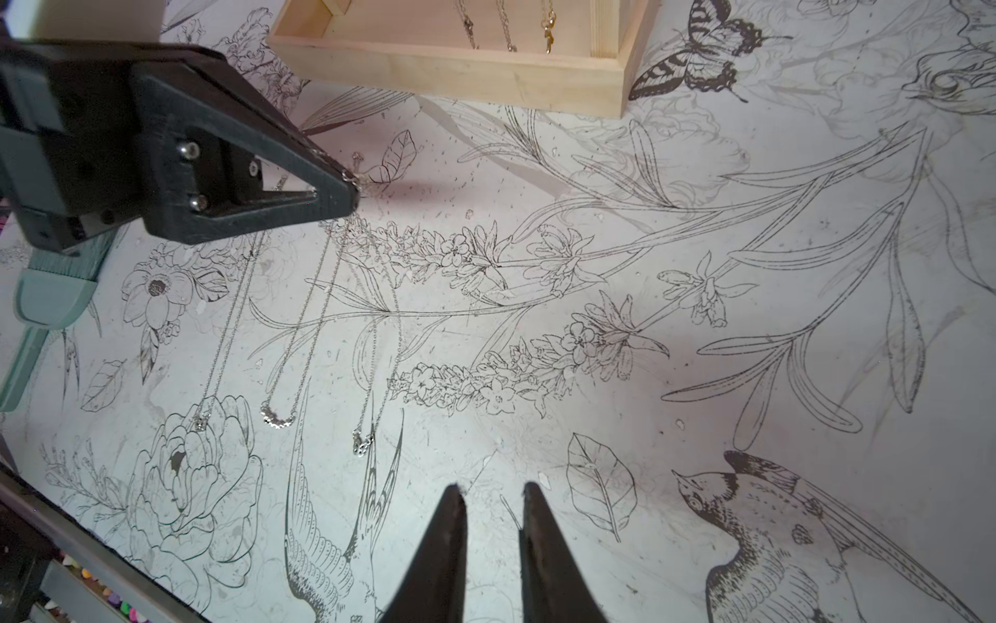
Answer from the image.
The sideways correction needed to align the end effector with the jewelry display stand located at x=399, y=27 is 82 mm to the left.
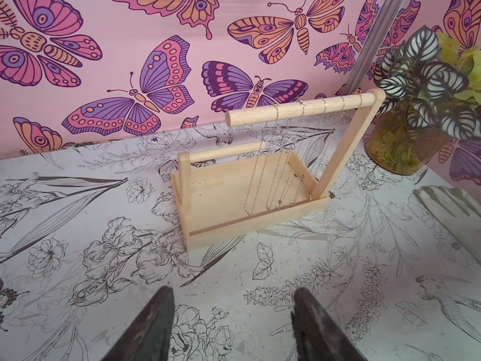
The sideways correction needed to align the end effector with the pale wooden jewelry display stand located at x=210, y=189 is 53 mm to the left.
